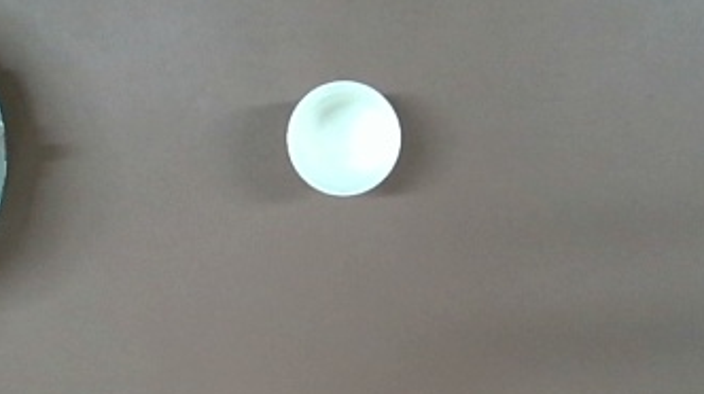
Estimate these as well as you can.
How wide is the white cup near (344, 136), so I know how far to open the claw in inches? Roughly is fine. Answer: 3 inches
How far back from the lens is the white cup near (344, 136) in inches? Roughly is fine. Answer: 22 inches
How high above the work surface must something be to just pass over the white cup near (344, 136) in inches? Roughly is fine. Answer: 3 inches
